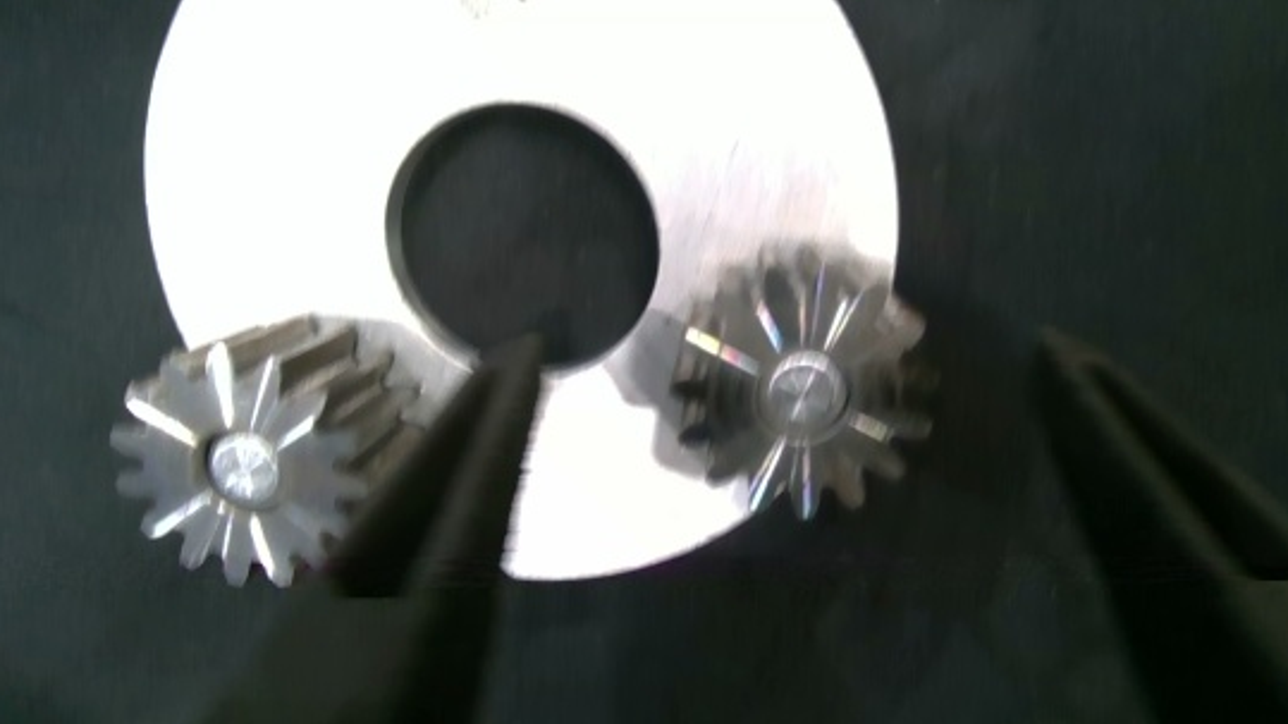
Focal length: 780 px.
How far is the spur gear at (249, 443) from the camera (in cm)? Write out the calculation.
Actual span ≈ 4.3 cm
Edge pixels: (182, 533), (340, 323)
Span in pixels = √((340 - 182)² + (533 - 323)²) = 263 px
Depth = focal length × actual span / span in pixels = 780 × 4.3 / 263 = 12.8 cm
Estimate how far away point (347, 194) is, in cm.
14.0
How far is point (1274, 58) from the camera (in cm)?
13.9
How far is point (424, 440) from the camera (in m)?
0.097
